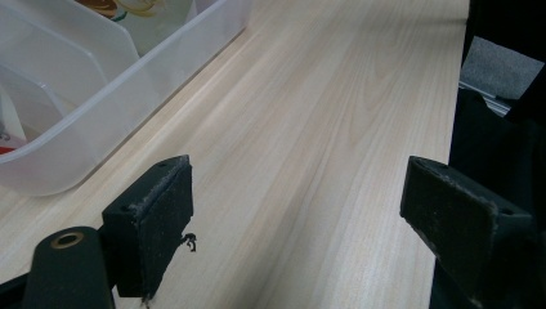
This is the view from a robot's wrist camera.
Distance of the spot at (x=61, y=54) from the lens? Tell me briefly.
198 millimetres, roughly.
In the actual world, the spot at (x=450, y=178) is how far from the spot at (x=34, y=219)? Tell me briefly.
The distance is about 189 millimetres.
Which of the spot at (x=1, y=125) and the spot at (x=435, y=112) is the camera farther from? Tell me briefly.
It's the spot at (x=435, y=112).
From the spot at (x=61, y=54), how far is the spot at (x=1, y=125)? Tell me briefly.
Close to 101 millimetres.
Looking at this photo, is the spot at (x=178, y=204) or the spot at (x=34, y=219) farther from where the picture was taken? Tell me briefly.
The spot at (x=34, y=219), I'd say.
How far does the spot at (x=450, y=178) lie from the point of view of this shot? Tell me briefly.
I'd estimate 77 millimetres.
Estimate the camera's range to the spot at (x=478, y=215). Tell me briefly.
Maybe 65 millimetres.
